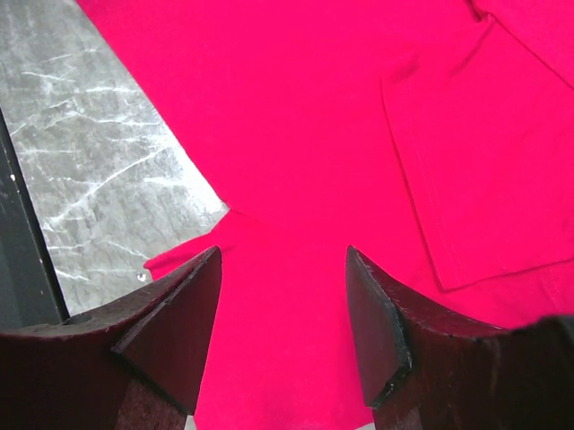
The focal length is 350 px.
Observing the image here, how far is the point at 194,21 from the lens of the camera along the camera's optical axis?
30.1 cm

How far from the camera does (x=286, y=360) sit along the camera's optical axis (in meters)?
0.280

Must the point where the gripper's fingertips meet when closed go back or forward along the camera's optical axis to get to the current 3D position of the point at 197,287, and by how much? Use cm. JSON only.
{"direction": "back", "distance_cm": 3.6}

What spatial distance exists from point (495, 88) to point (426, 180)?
89 millimetres

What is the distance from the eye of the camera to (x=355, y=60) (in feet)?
0.933

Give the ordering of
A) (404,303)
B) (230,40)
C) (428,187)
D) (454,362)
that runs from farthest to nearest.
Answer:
(230,40) > (428,187) > (404,303) > (454,362)

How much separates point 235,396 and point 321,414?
0.070 meters

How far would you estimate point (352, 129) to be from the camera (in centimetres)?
28.4

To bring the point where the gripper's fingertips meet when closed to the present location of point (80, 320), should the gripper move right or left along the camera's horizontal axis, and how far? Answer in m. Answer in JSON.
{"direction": "left", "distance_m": 0.041}

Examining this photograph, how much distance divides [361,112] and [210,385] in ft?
0.830

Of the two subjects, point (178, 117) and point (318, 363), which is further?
point (178, 117)

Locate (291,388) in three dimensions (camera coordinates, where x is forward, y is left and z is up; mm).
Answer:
(279, 2, -139)

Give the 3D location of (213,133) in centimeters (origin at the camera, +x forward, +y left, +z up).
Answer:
(29.4, 6.7, 6.6)

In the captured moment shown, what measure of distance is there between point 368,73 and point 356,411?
10.53 inches

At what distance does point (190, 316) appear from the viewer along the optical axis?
0.106 metres

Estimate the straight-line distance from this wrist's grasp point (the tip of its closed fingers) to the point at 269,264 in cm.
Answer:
13.8

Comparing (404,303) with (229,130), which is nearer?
(404,303)

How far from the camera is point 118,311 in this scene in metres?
0.082

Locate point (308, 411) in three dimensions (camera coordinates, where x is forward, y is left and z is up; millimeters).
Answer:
(276, -12, -157)

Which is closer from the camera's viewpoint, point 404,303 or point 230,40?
point 404,303

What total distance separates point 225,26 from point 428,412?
317 millimetres

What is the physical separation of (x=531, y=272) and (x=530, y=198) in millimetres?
57

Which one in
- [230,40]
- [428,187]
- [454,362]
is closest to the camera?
[454,362]

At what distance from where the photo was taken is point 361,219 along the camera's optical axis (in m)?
0.280

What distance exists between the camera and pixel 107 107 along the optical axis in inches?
12.04

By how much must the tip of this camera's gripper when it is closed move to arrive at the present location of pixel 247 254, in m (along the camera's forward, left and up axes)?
(0.137, 0.033, -0.015)

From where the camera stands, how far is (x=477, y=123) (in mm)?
272
